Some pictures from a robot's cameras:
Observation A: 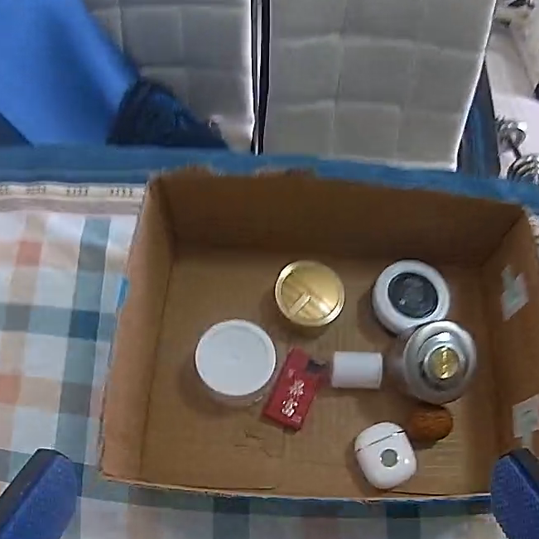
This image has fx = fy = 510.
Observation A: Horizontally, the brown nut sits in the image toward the right.
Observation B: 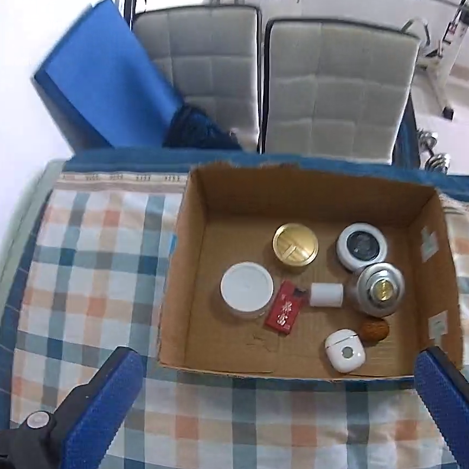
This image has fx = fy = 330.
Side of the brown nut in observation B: right.
